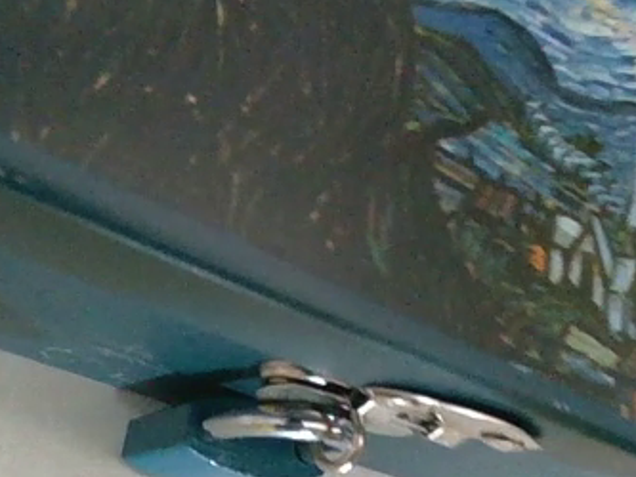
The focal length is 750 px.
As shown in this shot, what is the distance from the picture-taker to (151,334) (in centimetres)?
7.8

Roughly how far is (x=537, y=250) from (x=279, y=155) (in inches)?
1.20

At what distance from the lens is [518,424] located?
0.08 metres

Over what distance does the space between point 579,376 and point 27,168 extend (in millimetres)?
56

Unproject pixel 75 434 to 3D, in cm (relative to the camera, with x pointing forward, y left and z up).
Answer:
(11.8, 4.0, -3.2)

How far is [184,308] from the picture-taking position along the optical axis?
0.210 feet

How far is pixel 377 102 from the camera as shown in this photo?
68mm

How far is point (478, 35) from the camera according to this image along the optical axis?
0.08m

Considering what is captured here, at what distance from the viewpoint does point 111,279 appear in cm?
6.0

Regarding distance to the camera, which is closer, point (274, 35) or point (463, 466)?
point (274, 35)

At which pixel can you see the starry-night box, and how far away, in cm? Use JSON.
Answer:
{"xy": [486, 60], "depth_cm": 7.8}

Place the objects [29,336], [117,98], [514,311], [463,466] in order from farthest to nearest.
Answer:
[463,466] > [29,336] > [514,311] > [117,98]

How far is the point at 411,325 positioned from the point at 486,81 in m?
0.03

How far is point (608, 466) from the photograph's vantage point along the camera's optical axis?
0.09m

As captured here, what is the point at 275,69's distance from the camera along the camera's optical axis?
6.2 centimetres

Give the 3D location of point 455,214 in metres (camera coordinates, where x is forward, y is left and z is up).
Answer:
(0.070, -0.013, 0.002)

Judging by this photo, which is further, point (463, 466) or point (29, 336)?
point (463, 466)

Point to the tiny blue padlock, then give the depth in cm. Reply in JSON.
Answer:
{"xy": [226, 439], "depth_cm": 10.1}

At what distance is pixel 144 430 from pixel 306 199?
7.0 centimetres
